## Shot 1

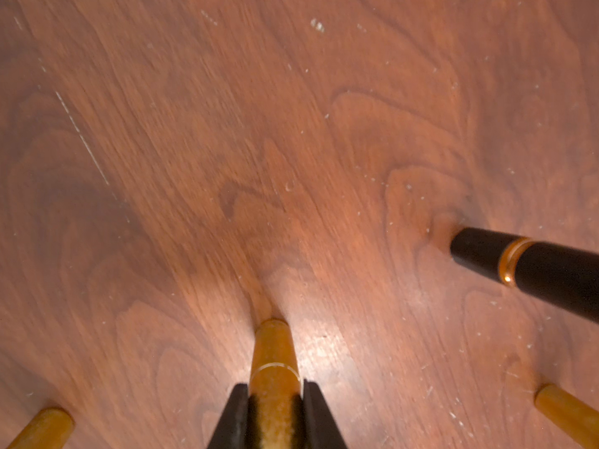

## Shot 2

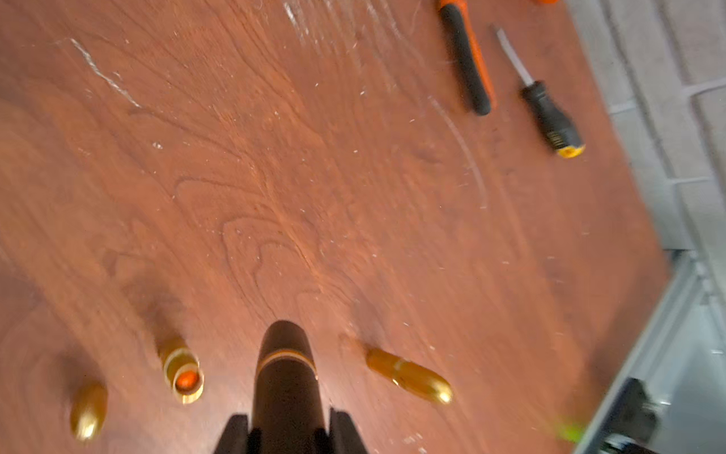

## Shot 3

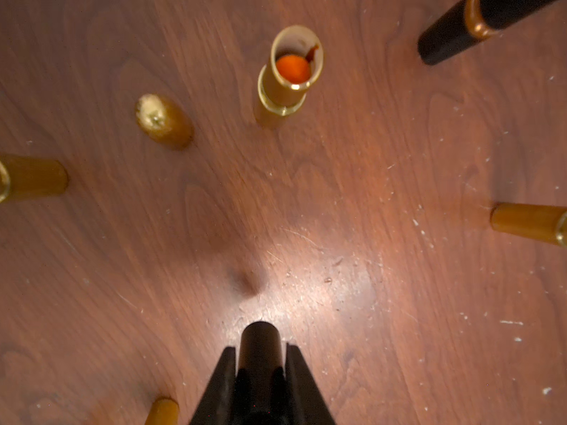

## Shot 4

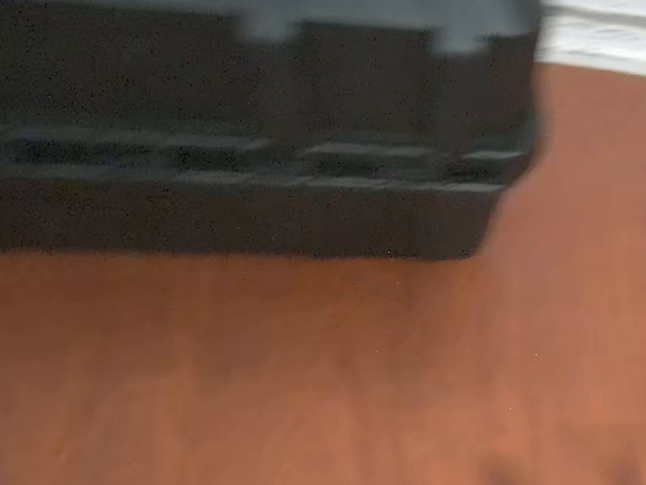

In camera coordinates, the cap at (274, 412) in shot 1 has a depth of 7.4 centimeters.
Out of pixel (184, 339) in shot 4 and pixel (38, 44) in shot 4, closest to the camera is pixel (38, 44) in shot 4.
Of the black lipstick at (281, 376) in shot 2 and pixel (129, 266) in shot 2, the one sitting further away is pixel (129, 266) in shot 2.
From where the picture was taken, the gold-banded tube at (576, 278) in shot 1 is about 9.6 centimeters away.
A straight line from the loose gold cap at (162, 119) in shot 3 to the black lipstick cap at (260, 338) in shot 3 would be 8.9 centimeters long.
